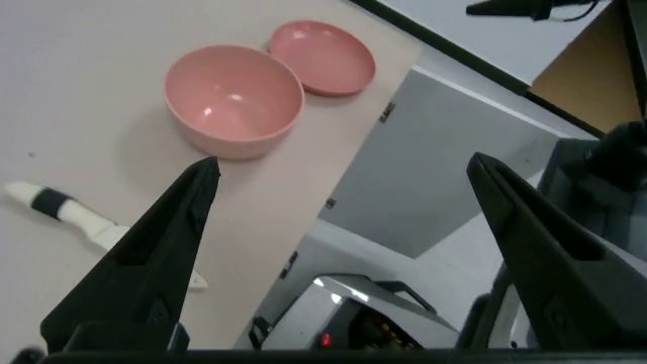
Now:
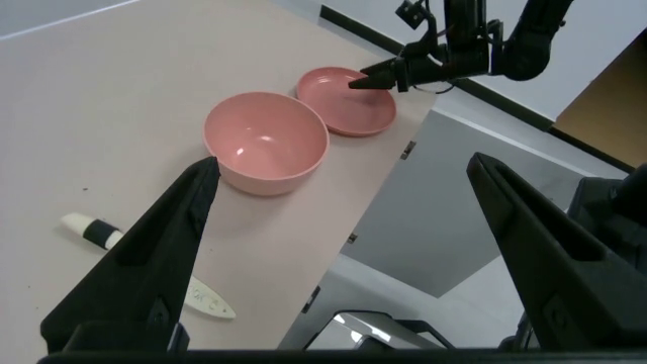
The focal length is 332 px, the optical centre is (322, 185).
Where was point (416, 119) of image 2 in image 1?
[395, 78]
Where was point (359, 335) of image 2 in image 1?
[339, 297]
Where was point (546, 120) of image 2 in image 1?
[522, 84]
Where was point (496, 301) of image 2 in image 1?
[469, 261]
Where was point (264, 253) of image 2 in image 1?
[237, 220]
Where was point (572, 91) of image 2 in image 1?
[550, 54]
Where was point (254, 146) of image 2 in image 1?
[223, 105]
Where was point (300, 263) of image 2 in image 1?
[276, 230]
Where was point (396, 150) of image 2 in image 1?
[375, 111]
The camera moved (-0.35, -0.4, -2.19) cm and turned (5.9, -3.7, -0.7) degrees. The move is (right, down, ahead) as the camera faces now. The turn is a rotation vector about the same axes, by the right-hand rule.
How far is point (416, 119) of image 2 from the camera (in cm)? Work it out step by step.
Match in image 1: (395, 78)
Lens distortion: small
With the camera's turn undone = (395, 78) rotated by (-5.9, 3.7, 0.7) degrees = (417, 114)
Parallax in y = 114 - 119 = -5 px, too small to triangulate
Depth ≈ 60.1 cm
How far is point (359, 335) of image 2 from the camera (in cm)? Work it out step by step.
Match in image 1: (339, 297)
Lens distortion: small
With the camera's turn undone = (339, 297) rotated by (-5.9, 3.7, 0.7) degrees = (360, 338)
Parallax in y = 338 - 335 = 3 px, too small to triangulate
Depth ≈ 89.5 cm
